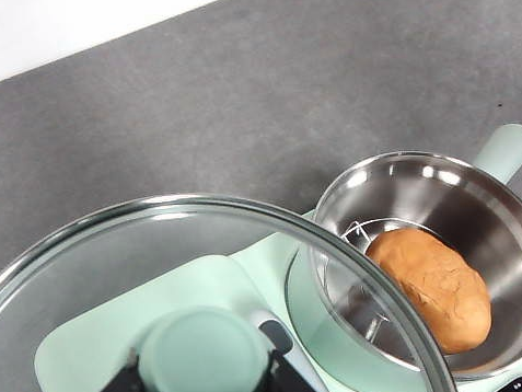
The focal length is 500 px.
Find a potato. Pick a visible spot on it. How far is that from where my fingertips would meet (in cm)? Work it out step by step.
Where the fingertips would meet: pixel (209, 370), depth ≈ 12.3 cm
Potato: pixel (429, 286), depth ≈ 31.3 cm
Forward = object depth - fingertip depth = 31.3 - 12.3 = 19.0 cm
Right of the fingertips ≈ 14.0 cm
Down from the fingertips ≈ -0.8 cm
Distance = √(forward² + right² + down²) = √(19.0² + 14.0² + (-0.8)²) = 23.6 cm
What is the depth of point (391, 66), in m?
0.571
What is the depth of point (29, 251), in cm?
16.4
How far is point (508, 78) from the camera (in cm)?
56.9
